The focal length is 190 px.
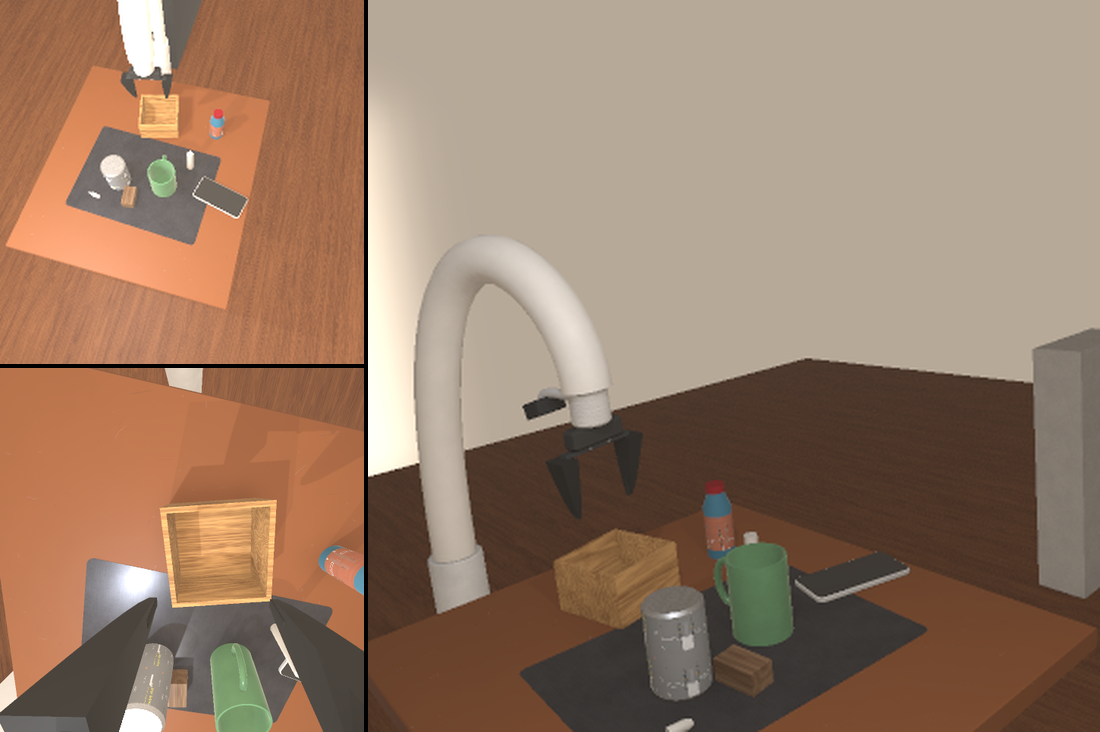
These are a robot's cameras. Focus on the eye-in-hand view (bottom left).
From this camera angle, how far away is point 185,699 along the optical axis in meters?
0.35

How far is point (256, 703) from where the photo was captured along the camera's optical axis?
0.24 m

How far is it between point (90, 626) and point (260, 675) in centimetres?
34.0

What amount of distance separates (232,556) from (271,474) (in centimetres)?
13.2

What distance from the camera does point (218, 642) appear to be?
1.132 feet

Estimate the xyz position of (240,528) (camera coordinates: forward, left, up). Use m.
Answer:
(0.276, -0.089, 0.033)

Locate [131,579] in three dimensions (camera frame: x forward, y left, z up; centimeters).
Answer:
(31.9, 8.1, -4.8)

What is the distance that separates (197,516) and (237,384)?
1050 millimetres

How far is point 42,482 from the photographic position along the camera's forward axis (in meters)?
0.28

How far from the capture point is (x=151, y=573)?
0.31 m

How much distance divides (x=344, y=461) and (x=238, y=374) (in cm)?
100.8

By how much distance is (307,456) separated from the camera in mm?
243

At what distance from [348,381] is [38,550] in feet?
4.84

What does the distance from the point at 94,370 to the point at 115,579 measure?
0.28 metres

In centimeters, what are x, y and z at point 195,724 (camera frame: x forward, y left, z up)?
(41.6, -3.2, -38.8)

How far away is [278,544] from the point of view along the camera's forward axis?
28.3 cm

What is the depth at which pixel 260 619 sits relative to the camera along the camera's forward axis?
324 mm

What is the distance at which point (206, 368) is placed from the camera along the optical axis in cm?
91.6
